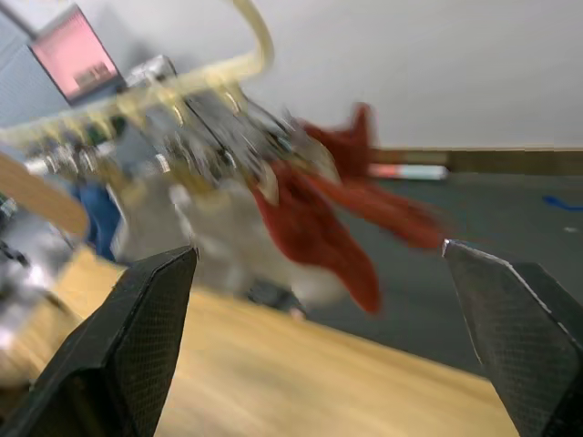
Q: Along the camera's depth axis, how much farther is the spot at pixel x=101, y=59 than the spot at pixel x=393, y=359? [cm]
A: Looks like 88 centimeters.
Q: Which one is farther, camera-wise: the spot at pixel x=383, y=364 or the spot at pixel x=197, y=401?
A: It's the spot at pixel x=197, y=401.
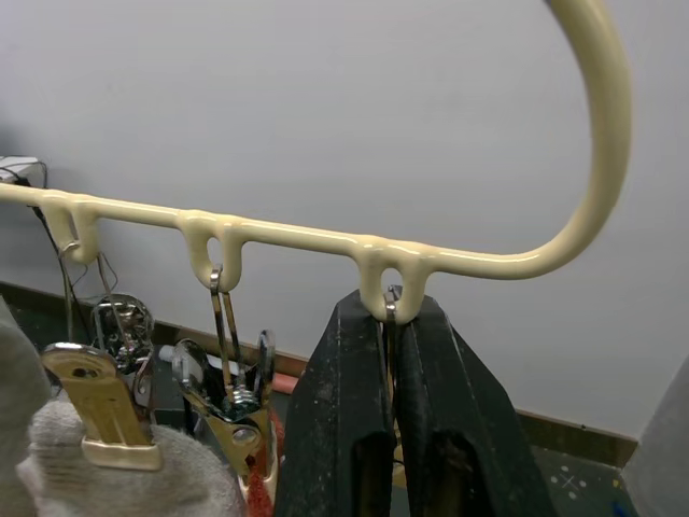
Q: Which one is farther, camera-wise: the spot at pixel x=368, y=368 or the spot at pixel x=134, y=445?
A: It's the spot at pixel x=134, y=445.
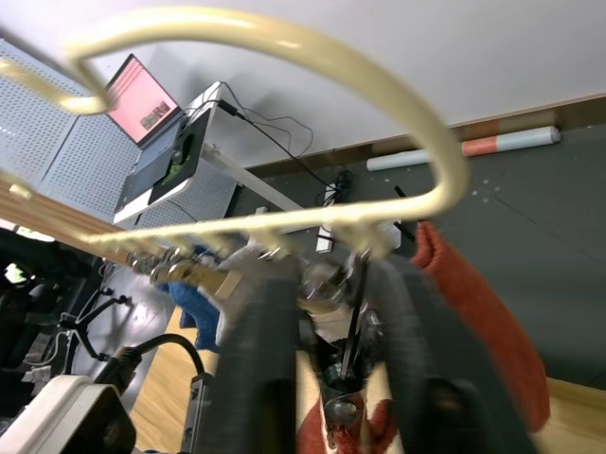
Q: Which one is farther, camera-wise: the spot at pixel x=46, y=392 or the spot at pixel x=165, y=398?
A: It's the spot at pixel x=165, y=398.
